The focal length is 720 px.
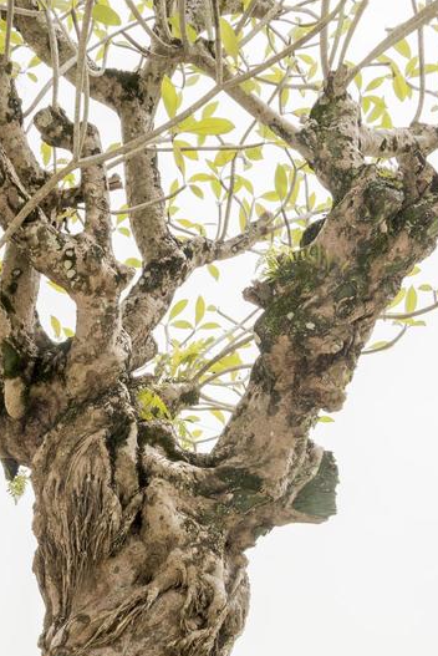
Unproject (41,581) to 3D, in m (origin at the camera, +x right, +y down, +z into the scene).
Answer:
(-0.57, 0.81, 2.21)

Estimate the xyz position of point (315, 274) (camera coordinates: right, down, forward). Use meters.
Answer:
(0.28, -0.15, 2.12)

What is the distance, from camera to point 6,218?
2.21 m

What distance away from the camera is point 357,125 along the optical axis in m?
2.27

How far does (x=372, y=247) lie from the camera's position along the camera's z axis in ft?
6.80

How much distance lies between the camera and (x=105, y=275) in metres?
2.18

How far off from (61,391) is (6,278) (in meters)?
0.41

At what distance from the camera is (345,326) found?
209 cm

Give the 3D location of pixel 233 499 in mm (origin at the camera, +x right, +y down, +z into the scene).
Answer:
(44, 532, 2176)

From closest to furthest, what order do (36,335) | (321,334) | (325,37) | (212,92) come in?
(212,92) < (325,37) < (321,334) < (36,335)

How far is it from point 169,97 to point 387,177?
722 mm

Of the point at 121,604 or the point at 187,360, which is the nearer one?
the point at 121,604

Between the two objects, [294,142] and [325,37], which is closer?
[325,37]

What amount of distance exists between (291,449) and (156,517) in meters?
0.46

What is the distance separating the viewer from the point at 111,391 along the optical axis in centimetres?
230

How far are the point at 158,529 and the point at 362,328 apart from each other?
0.85m

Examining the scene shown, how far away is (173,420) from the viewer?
2.63 m

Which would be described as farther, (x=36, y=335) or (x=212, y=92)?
(x=36, y=335)

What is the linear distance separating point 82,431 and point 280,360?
65 centimetres

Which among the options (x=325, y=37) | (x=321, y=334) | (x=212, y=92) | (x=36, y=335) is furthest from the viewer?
(x=36, y=335)

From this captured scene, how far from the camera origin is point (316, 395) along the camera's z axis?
2148mm

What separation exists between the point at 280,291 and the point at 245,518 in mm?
707

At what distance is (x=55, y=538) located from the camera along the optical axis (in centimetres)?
215
